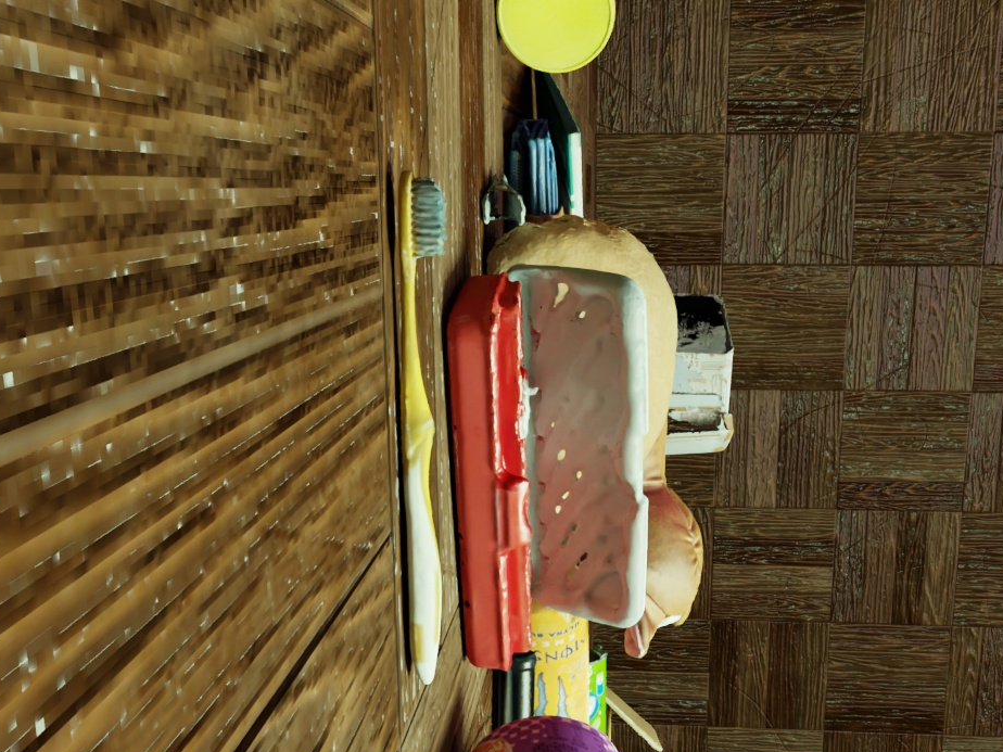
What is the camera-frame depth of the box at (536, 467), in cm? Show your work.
Opposite edges: (510, 269), (508, 670)
Actual span across the line of sight ≈ 20.4 cm
Span in pixels = sqrt((510 - 508)^2 + (670 - 269)^2) = 401 px
Focal length ≈ 1000 px
Distance = focal length * actual span / span in pixels = 1000 * 20.4 / 401 = 50.9 cm
